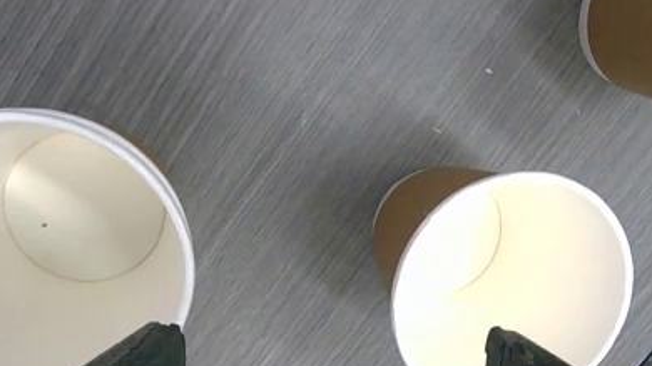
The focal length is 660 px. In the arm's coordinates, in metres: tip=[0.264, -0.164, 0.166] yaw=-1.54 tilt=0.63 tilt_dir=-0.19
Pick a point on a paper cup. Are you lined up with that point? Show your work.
Paper cup: at (20, 238)
Where the gripper would land if it went straight down: (281, 210)
Offset right in the image: about -0.105 m
Offset up in the image: about -0.004 m
Image right, in the arm's axes = (cos(yaw), sin(yaw)) = (cos(-1.54), sin(-1.54)) = (0.031, -1.000)
Image up, in the arm's axes = (-sin(yaw), cos(yaw)) = (1.000, 0.031)
Move = offset right * image right + offset up * image up = -0.105 * (0.031, -1.000) + (-0.004) * (1.000, 0.031) = (-0.007, 0.105) m
Goal = tip + move = (0.264, -0.164) + (-0.007, 0.105) = (0.257, -0.059) m
Length of the move = sqrt((-0.007)^2 + 0.105^2) = 0.105 m
Lined up (within 0.02 m)? 0.105 >= 0.02, so no
